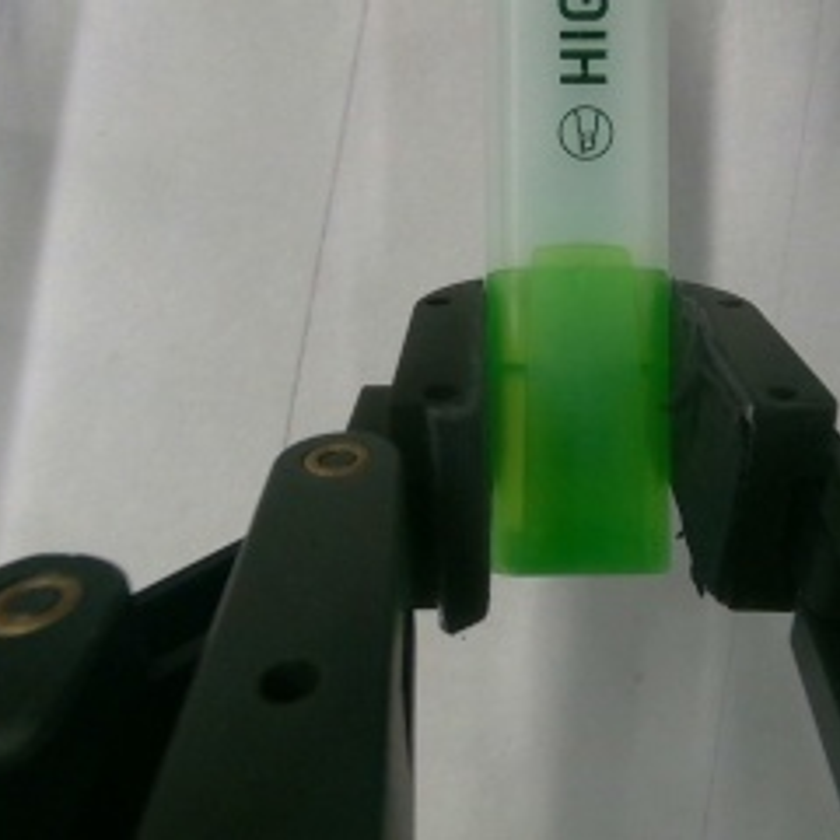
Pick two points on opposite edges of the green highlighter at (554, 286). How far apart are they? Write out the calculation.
Physical span ≈ 2.2 cm
Opposite edges: (488, 286), (670, 286)
Apparent span = 670 - 488 = 182 px
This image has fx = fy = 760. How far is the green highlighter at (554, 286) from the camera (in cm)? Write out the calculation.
Depth = focal length × physical span / apparent span = 760 × 2.2 / 182 = 9.2 cm
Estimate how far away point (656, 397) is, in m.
0.091
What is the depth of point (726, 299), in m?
0.101
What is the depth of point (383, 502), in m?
0.071
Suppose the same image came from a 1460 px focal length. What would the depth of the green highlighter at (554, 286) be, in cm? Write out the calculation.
Depth = focal length × physical span / apparent span = 1460 × 2.2 / 182 = 17.6 cm
